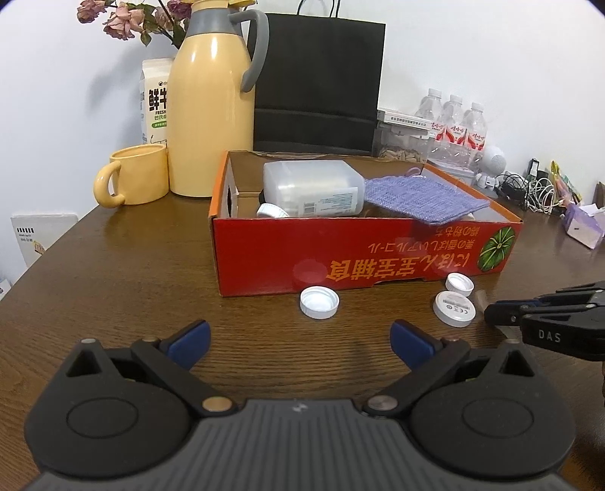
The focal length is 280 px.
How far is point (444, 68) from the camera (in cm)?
51.1
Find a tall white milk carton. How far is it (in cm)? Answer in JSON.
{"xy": [156, 70], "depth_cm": 36.7}
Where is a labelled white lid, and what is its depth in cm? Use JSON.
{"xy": [454, 309], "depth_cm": 21.3}
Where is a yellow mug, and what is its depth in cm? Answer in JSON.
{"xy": [139, 169], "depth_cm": 34.9}
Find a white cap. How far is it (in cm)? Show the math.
Position in the image: (320, 302)
Edges: (300, 302), (338, 302)
Size in pixels = 338 - 300 = 38 px
Physical size: about 3.0 cm
Depth = focal length * physical size / size in pixels = 280 * 3.0 / 38 = 22.1 cm
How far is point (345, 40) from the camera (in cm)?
40.4
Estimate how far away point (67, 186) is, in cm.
61.9
